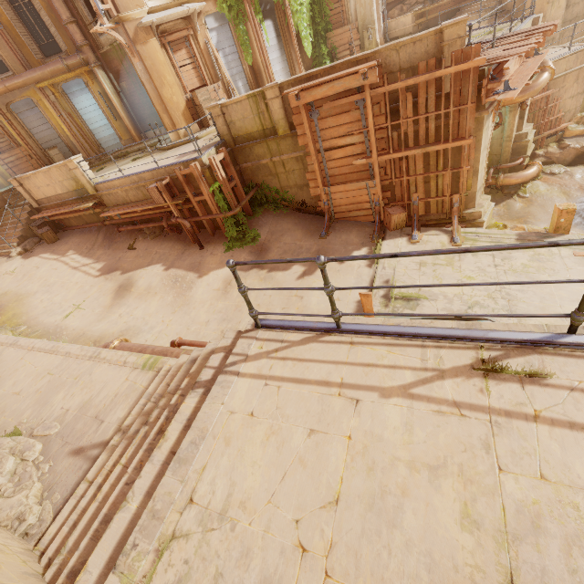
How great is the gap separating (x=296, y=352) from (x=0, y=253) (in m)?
19.0

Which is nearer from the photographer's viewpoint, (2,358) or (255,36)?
(2,358)

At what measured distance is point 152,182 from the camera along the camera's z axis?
11.2 metres

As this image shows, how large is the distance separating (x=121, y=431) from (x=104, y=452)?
0.33m

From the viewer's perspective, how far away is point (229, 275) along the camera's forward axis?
10453 mm

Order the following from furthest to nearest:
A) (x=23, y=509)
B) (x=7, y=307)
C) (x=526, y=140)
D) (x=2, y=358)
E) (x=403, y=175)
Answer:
(x=526, y=140), (x=7, y=307), (x=403, y=175), (x=2, y=358), (x=23, y=509)

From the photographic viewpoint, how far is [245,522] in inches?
86.2

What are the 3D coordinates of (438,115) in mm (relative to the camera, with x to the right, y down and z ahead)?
(4291, -5173, 8555)

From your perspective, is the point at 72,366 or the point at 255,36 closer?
the point at 72,366

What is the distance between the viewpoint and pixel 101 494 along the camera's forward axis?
345 cm

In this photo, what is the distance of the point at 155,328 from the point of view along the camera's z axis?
945cm

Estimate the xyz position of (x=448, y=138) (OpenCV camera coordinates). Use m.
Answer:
(4.70, -4.62, 8.77)

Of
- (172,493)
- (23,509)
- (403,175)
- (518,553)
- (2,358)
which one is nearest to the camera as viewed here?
(518,553)

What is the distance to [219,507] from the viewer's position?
232cm

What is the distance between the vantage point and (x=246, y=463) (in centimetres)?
251

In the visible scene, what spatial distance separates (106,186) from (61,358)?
8.40 meters

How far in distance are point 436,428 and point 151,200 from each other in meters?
12.6

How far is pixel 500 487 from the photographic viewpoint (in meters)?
1.91

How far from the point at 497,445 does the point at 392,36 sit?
25.3m

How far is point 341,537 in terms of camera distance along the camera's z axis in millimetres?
1960

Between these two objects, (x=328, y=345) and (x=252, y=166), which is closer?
(x=328, y=345)

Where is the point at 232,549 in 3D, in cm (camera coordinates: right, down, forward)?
(-43, 184, 209)

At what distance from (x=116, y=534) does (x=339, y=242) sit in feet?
30.9
